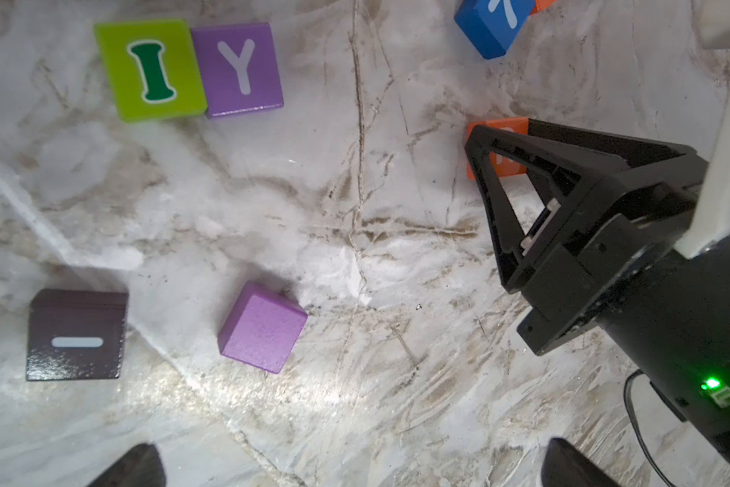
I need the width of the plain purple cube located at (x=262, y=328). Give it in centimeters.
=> 3.2 cm
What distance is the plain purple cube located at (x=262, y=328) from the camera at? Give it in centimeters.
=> 17.0 cm
